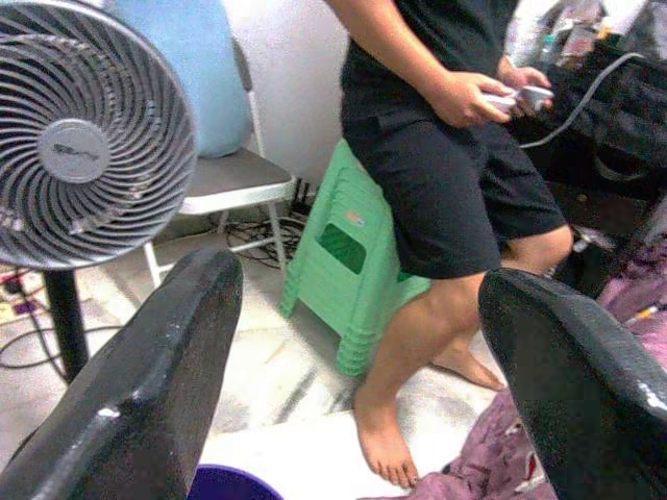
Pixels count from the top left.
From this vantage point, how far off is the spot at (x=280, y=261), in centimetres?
approx. 129.9 centimetres
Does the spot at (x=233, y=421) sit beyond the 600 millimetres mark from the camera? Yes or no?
yes
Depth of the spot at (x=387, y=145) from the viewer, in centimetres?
approx. 81.0 centimetres
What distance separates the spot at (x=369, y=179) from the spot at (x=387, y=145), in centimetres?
approx. 14.2 centimetres
